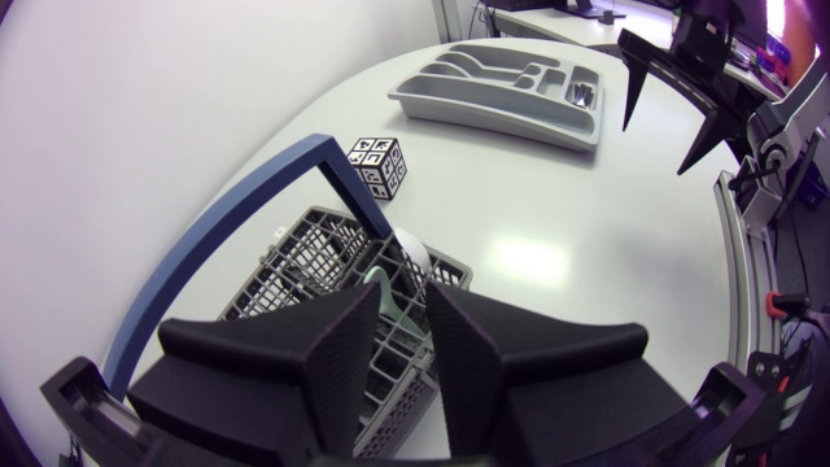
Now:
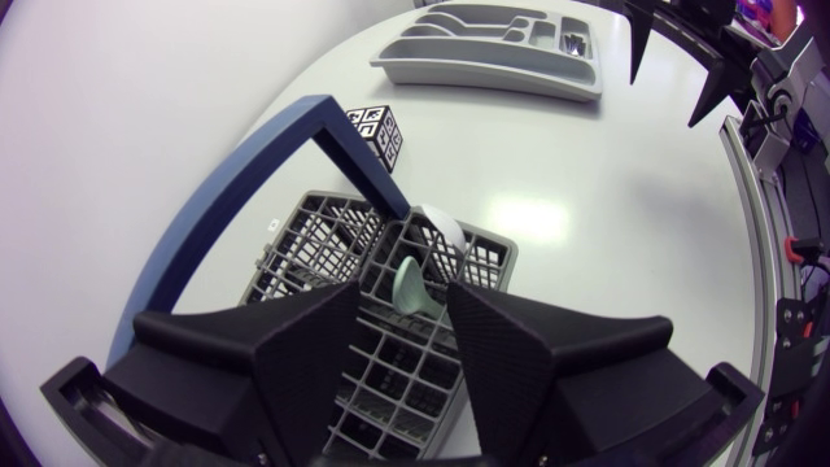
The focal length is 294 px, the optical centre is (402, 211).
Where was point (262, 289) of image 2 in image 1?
[262, 281]
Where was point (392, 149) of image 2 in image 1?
[395, 179]
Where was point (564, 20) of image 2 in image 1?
[576, 69]
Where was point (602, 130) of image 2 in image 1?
[594, 180]
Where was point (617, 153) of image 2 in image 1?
[606, 203]
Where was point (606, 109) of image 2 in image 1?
[601, 160]
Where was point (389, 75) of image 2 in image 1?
[404, 109]
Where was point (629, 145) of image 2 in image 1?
[619, 197]
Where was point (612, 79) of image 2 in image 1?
[614, 131]
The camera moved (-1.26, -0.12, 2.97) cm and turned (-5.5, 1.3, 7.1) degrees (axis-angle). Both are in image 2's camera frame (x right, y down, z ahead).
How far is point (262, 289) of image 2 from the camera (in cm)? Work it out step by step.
Match in image 1: (262, 281)
Lens distortion: too large to triangulate
Estimated depth ≈ 17.1 cm
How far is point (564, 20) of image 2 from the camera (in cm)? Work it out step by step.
Match in image 1: (576, 69)
Lens distortion: too large to triangulate
Estimated depth ≈ 42.4 cm
